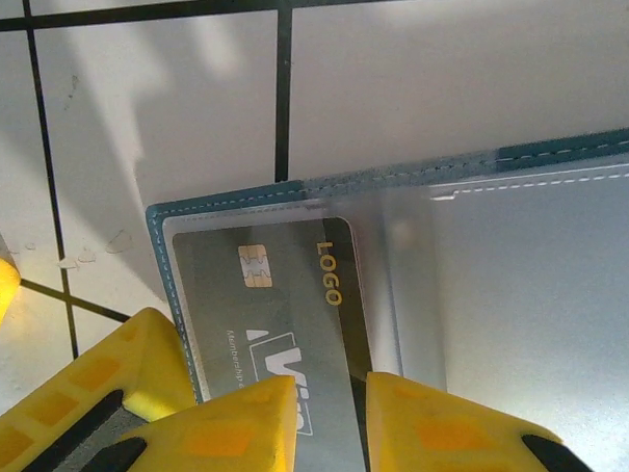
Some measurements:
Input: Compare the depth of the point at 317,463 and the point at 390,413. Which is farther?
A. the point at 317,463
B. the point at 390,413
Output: A
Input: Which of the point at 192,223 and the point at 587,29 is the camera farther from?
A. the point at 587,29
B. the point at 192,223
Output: B
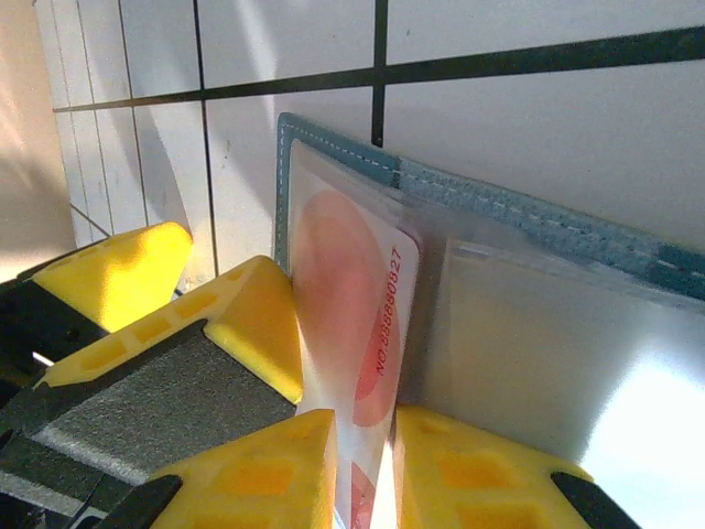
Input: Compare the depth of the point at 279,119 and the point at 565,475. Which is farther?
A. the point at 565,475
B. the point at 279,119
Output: B
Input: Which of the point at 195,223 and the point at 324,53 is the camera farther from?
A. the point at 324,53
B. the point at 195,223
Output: B
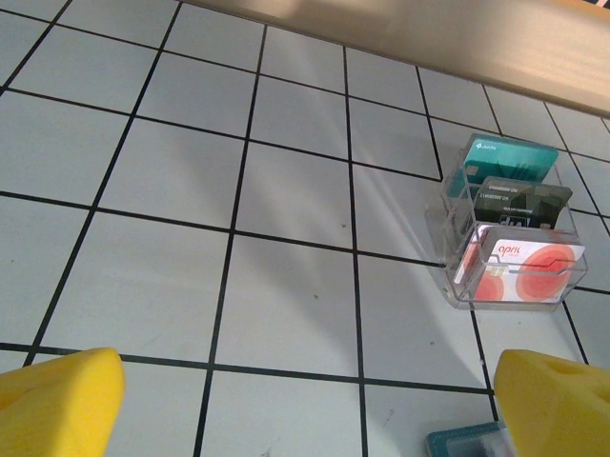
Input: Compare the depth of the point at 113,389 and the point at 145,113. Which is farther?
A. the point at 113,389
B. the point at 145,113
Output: B
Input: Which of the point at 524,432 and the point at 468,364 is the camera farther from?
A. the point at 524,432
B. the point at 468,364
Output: B
